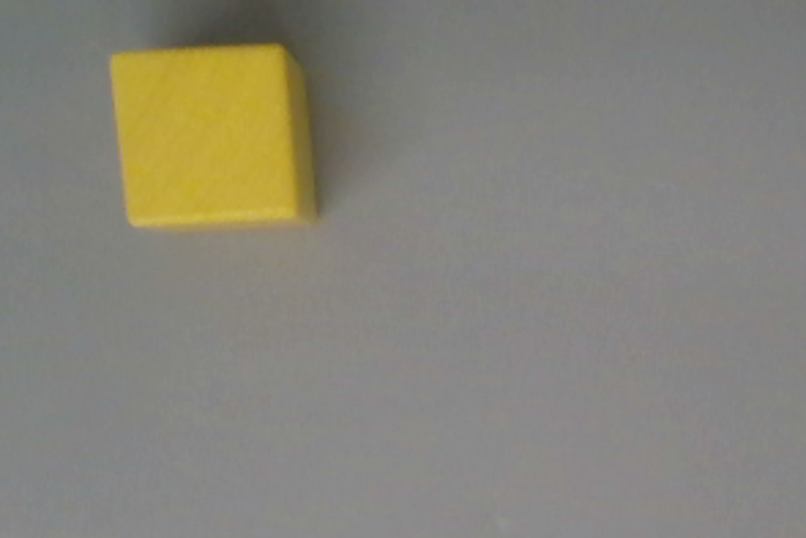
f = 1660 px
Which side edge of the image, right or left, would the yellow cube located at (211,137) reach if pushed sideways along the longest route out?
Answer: right
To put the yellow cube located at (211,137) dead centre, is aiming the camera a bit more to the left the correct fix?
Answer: yes
